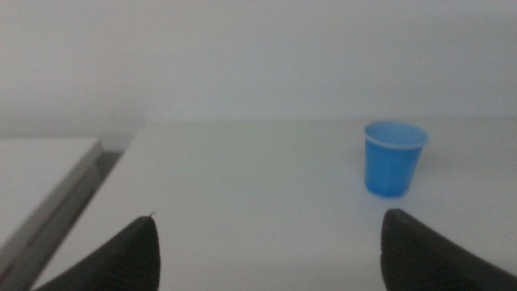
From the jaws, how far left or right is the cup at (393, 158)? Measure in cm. 14.9 cm to the right
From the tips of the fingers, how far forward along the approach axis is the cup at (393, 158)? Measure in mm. 278 mm
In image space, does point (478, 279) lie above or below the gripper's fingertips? below
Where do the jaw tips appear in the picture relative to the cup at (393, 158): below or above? below
